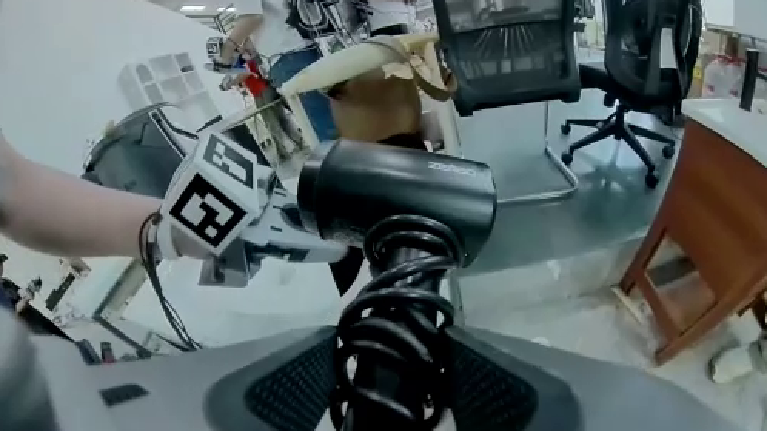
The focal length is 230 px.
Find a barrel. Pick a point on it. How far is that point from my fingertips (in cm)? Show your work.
Where the fingertips would meet: pixel (376, 322), depth ≈ 10.7 cm
Barrel: pixel (399, 197), depth ≈ 12.0 cm
Ahead = object depth - fingertip depth = 12.0 - 10.7 = 1.3 cm
Right of the fingertips ≈ 1.2 cm
Down from the fingertips ≈ -6.1 cm
Total distance = √(ahead² + right² + down²) = √(1.3² + 1.2² + (-6.1)²) = 6.4 cm
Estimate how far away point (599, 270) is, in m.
0.646
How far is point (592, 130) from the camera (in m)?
1.137
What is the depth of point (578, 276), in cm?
66.4
